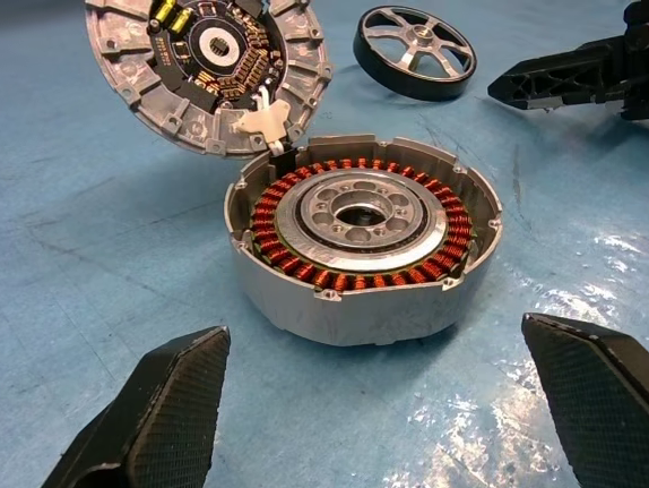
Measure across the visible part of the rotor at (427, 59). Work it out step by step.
Physical size ≈ 8.2 cm
Edge pixels: (357, 25), (468, 80)
Apparent size = sqrt((468 - 357)^2 + (80 - 25)^2) = 124 px
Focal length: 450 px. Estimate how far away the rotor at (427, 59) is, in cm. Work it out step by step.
Distance from the camera = focal length * physical size / apparent size = 450 * 8.2 / 124 = 29.8 cm
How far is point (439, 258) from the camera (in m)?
0.14
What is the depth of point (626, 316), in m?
0.16
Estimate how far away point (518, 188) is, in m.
0.22
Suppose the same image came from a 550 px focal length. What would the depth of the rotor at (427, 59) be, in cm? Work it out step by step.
Distance from the camera = focal length * physical size / apparent size = 550 * 8.2 / 124 = 36.4 cm
